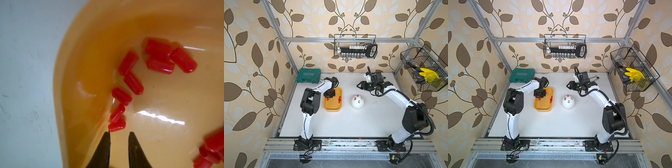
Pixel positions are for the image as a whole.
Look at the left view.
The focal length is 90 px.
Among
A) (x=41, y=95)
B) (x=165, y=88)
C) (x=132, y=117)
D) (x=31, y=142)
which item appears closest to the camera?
(x=165, y=88)

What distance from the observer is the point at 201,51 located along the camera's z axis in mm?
76

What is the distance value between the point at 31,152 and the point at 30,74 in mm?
181

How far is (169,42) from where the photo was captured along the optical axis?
0.082m

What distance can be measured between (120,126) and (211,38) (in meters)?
0.124

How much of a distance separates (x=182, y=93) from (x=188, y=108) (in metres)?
0.020

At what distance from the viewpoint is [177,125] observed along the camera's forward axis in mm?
108

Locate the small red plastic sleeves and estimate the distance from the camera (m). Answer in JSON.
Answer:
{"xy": [116, 126], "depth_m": 0.122}

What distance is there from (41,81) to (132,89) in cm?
12.7

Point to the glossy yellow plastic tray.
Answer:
(78,72)

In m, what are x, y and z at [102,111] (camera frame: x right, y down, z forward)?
(-0.011, 0.034, 0.124)

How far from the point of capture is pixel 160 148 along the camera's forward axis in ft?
0.413

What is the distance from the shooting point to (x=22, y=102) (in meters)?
0.165

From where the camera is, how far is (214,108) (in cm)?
8.9

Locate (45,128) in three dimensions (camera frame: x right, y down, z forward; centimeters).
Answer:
(-11.6, 7.3, 17.5)

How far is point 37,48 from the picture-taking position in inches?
4.80

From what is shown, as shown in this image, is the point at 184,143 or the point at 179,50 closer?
the point at 179,50

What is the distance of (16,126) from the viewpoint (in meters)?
0.195

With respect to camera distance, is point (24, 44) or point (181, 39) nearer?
point (181, 39)
